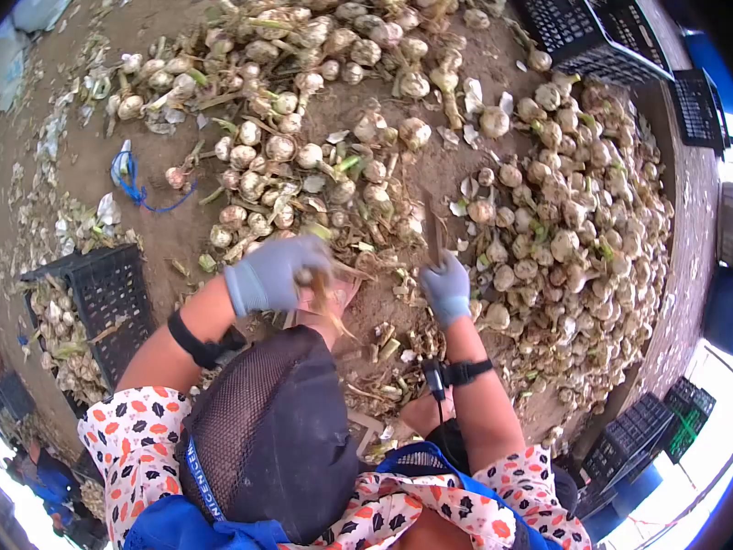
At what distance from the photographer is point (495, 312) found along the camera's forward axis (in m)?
0.570

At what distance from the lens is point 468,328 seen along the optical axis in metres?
0.408

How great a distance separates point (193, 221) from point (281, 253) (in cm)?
32.7

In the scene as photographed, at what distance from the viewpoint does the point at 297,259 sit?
323mm

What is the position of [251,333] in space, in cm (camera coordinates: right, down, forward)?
(-25.6, 13.1, 58.0)

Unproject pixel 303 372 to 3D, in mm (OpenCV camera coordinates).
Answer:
(-53, 82, 224)

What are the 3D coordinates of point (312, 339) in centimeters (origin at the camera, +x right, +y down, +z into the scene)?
(-7.3, 8.7, 36.8)

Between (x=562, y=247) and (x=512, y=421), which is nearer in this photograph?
(x=512, y=421)

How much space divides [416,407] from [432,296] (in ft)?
1.059

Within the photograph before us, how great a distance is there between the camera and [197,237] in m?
0.510

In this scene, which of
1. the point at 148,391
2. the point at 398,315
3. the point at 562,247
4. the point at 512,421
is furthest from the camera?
the point at 398,315

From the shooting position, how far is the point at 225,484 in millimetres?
106

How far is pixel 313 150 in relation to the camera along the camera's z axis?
1.450 feet

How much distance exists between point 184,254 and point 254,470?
54.4 cm

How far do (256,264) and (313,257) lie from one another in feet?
0.227

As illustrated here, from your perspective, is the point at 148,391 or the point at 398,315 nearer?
the point at 148,391

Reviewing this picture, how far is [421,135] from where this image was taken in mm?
436

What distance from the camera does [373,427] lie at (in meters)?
0.653

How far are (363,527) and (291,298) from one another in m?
0.257

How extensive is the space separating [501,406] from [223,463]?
346mm

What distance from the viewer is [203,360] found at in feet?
0.902

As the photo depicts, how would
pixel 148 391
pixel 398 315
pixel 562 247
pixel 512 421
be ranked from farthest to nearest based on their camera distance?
pixel 398 315, pixel 562 247, pixel 512 421, pixel 148 391
